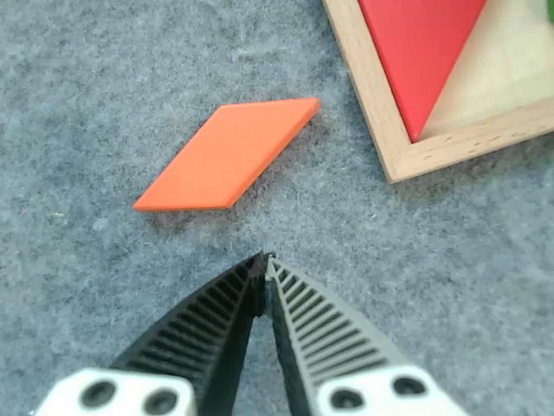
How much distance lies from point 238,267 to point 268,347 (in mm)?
33

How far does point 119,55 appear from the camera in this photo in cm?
15.2

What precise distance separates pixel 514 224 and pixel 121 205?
0.134 metres

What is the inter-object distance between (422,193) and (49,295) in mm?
141

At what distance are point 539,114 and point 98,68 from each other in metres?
0.154

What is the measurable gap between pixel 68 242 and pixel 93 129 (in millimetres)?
44

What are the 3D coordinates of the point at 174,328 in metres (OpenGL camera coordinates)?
(-0.025, -0.029, -0.094)

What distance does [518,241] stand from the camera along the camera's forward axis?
12.1cm

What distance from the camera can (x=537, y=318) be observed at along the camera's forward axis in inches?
4.67

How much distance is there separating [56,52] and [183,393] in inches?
5.78

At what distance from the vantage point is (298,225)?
134 millimetres

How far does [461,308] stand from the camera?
0.123 metres

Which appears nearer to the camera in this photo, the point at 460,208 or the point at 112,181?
the point at 460,208

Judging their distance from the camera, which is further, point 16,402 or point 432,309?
point 16,402

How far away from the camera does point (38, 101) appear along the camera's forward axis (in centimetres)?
15.7

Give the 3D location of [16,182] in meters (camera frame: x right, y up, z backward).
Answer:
(-0.103, 0.010, -0.156)

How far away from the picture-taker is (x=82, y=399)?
7.1cm

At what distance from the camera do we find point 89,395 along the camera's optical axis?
0.073 meters

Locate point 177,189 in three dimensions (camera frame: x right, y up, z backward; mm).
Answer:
(-34, 6, -133)

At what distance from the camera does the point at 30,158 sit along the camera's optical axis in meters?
0.156

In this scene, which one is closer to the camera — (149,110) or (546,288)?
(546,288)
